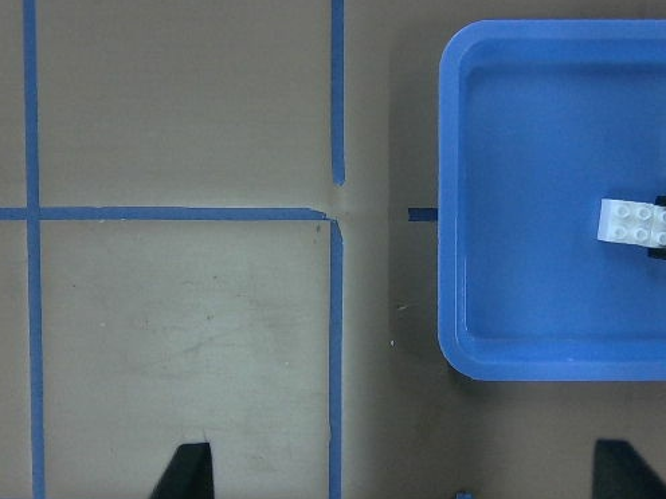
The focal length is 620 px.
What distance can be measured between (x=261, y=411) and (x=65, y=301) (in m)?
0.181

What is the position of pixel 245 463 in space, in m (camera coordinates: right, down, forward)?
(-0.071, 0.174, 0.517)

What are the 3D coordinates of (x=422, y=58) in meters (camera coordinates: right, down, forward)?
(0.070, -0.149, 0.476)

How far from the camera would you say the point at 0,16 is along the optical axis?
49.3 cm

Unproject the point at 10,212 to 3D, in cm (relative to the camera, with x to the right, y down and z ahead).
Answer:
(-25.9, -3.0, 50.8)

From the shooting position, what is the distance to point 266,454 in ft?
1.692

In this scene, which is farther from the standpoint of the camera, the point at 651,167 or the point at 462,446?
the point at 462,446

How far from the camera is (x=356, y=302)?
1.635 feet

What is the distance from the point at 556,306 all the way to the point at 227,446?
28.8 cm

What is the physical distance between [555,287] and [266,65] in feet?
0.944

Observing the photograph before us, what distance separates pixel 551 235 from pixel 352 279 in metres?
0.161

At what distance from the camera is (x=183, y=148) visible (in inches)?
19.48

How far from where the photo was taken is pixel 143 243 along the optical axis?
0.504 m

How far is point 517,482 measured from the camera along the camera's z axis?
0.505 m

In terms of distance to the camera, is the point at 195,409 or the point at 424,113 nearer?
the point at 424,113

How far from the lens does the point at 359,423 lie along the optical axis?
1.667 ft

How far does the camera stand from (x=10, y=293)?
51.4cm

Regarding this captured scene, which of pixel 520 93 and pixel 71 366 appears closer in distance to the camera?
pixel 520 93

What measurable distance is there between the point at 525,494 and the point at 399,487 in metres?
0.102

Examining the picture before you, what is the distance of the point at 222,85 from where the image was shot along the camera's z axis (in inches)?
19.20

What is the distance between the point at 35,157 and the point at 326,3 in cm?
26.2
